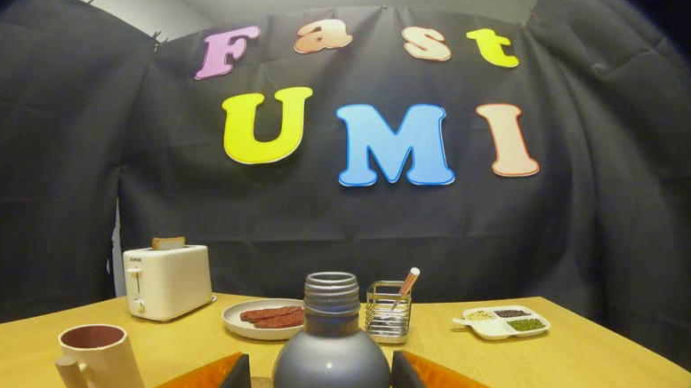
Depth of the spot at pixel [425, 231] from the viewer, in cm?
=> Roughly 72.6 centimeters.
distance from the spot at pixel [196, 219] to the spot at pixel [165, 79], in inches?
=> Roughly 29.5 inches.
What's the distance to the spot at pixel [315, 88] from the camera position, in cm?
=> Roughly 86.2 centimeters.
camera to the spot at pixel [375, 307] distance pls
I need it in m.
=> Roughly 0.414 meters.
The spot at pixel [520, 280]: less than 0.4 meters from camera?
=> No.
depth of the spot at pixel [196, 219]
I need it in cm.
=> Roughly 80.6 centimeters.
